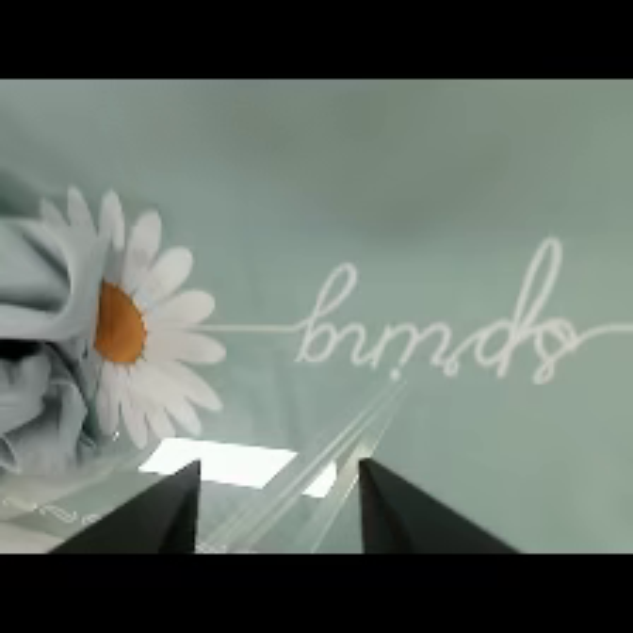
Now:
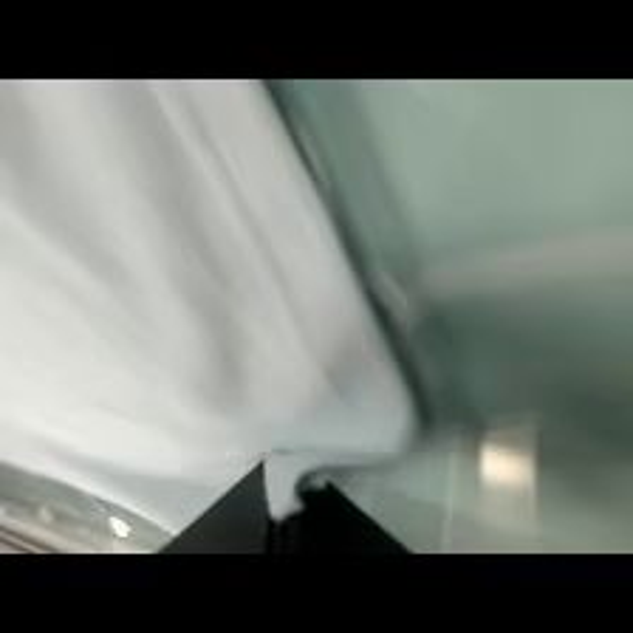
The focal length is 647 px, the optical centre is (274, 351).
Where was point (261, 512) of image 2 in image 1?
on the gripper
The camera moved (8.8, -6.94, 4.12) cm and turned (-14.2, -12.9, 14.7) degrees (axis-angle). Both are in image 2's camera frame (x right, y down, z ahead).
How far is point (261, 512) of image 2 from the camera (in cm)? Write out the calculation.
Match in image 1: it moves with the camera, so can't triangulate
Estimated depth ≈ 15.4 cm
